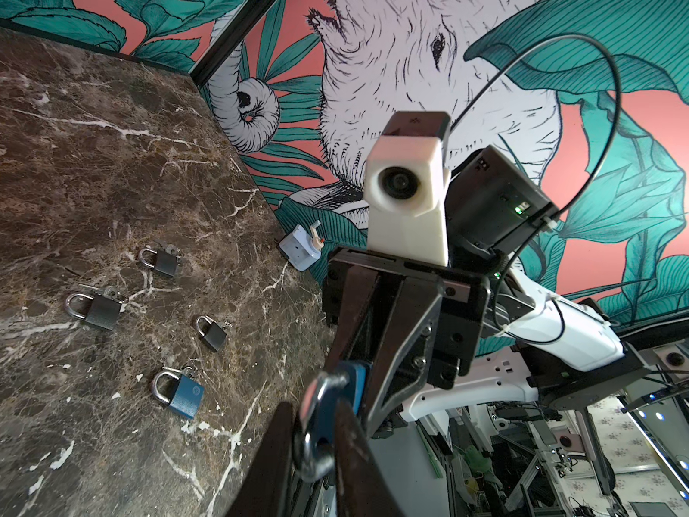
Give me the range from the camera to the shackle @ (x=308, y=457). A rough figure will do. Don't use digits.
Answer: eight centimetres
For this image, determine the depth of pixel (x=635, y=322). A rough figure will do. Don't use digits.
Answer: seventy-one centimetres
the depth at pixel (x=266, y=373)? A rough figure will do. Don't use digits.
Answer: forty-eight centimetres
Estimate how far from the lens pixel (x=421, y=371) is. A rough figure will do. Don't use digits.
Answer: eighteen centimetres
